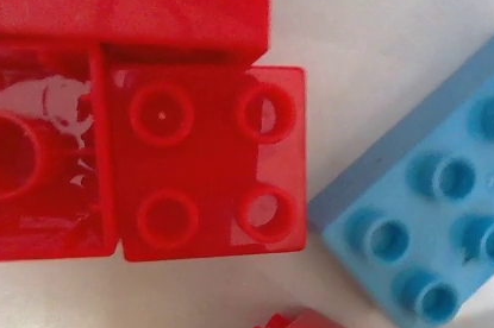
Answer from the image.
Q1. Suppose the image were accidentally flipped horizontally. Would the red four-stud brick at (206, 163) then show up to the right or left of the light blue eight-stud brick at (486, 169)?
A1. right

Q2. Suppose this picture is shown in a mirrored, selfie-style preview. Does the red four-stud brick at (206, 163) appear on the right or left side of the light blue eight-stud brick at (486, 169)?
A2. right

